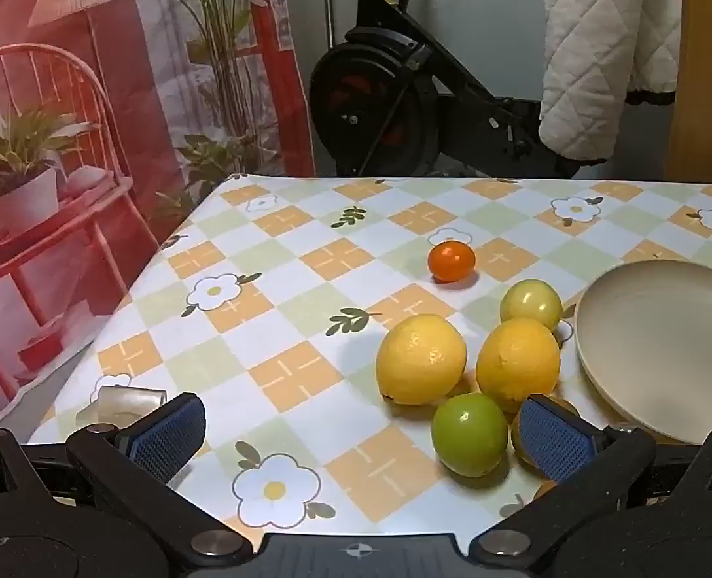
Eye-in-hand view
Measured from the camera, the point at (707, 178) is 62.2 centimeters away.
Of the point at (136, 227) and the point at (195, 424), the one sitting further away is the point at (136, 227).
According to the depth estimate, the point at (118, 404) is 29.5 centimeters from the camera.
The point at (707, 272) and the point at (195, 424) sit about 41.4 centimeters from each other.
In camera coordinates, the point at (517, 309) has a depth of 33.4 centimeters.
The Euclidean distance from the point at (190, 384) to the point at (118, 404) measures 7.6 centimeters.
